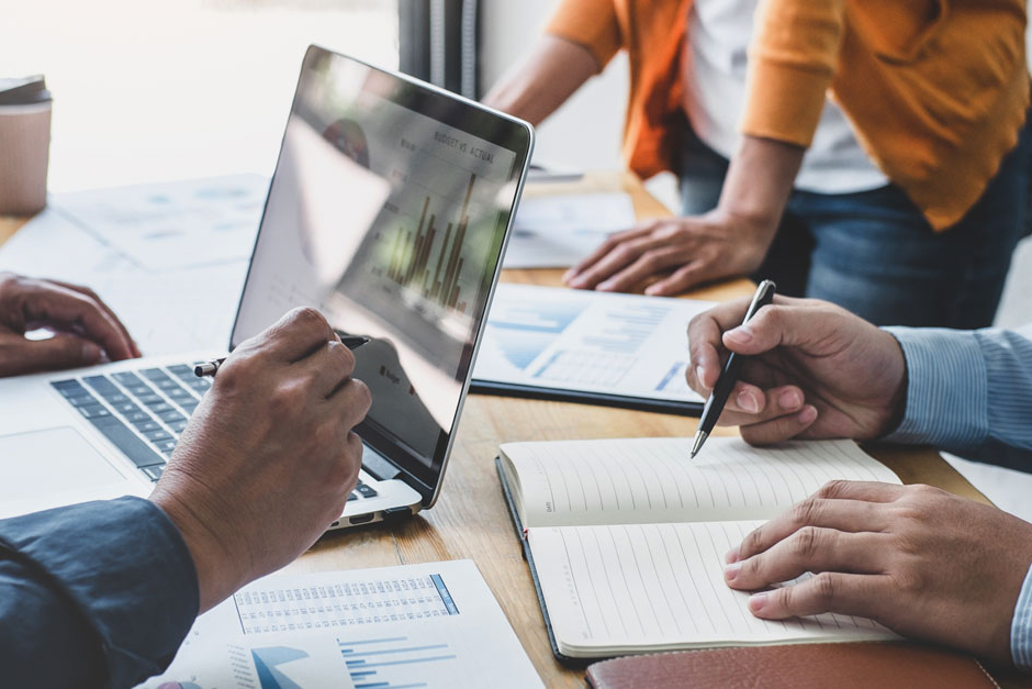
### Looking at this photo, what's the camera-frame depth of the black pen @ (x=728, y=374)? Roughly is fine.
41 inches

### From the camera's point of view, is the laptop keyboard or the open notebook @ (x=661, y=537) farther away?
the laptop keyboard

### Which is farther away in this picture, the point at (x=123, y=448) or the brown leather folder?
the point at (x=123, y=448)

